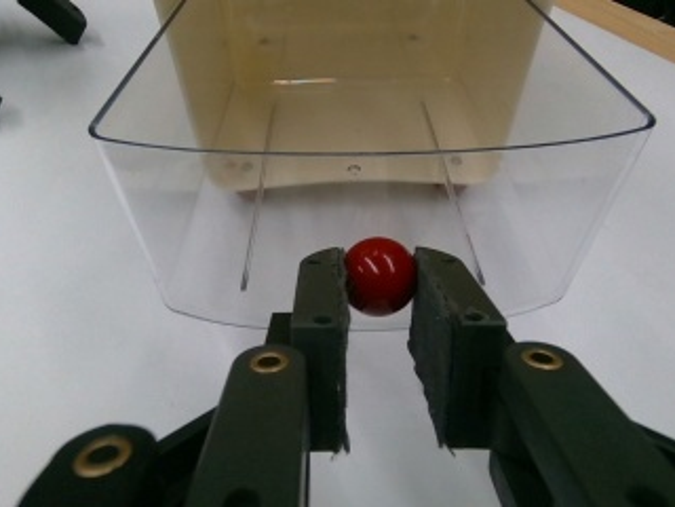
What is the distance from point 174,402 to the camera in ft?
0.509

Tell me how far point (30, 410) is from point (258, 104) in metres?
0.194

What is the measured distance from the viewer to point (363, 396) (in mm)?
156

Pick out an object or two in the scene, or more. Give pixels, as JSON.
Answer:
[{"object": "clear drawer", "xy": [207, 180]}]

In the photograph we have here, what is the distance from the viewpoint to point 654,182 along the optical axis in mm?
227

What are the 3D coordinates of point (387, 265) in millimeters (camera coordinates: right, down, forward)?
(10, 2, 96)

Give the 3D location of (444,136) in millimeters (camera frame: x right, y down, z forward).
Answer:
(58, -64, 250)

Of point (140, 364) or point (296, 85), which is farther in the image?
point (296, 85)

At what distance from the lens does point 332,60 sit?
0.284 metres

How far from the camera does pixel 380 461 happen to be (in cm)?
14.2

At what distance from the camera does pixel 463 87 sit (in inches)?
10.68

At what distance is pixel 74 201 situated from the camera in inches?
8.59

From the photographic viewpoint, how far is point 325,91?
0.930 feet

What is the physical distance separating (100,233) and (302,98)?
14.1 cm

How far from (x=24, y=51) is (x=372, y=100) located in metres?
0.244

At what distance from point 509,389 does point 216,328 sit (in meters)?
0.129

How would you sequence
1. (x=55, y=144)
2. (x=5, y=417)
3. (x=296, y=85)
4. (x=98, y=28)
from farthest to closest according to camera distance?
(x=98, y=28) → (x=296, y=85) → (x=55, y=144) → (x=5, y=417)

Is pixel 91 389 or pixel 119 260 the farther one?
pixel 119 260
